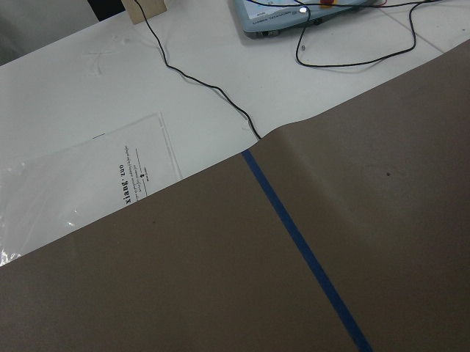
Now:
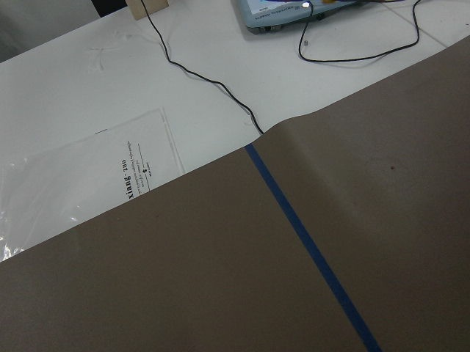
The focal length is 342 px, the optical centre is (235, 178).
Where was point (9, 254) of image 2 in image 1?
[6, 260]
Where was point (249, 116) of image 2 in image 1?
[246, 121]
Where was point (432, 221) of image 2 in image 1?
[428, 227]
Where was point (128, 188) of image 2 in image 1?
[126, 192]
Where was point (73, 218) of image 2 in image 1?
[70, 223]
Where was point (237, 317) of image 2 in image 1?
[233, 324]
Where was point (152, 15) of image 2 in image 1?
[150, 20]
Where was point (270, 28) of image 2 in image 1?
[268, 33]
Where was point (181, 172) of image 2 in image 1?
[178, 178]
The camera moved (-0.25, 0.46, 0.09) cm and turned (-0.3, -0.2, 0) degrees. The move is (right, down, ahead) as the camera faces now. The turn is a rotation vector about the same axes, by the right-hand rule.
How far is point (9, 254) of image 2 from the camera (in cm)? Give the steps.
Match in image 1: (6, 260)
Lens distortion: small
With the camera's turn undone = (6, 260) rotated by (0.3, 0.2, 0) degrees = (8, 258)
Parallax in y = 258 - 254 = 4 px, too small to triangulate
Depth ≈ 53.0 cm
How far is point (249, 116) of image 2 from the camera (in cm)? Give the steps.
Match in image 1: (246, 121)
Lens distortion: small
With the camera's turn undone = (246, 121) rotated by (0.3, 0.2, 0) degrees = (247, 119)
Parallax in y = 119 - 116 = 3 px, too small to triangulate
Depth ≈ 59.5 cm
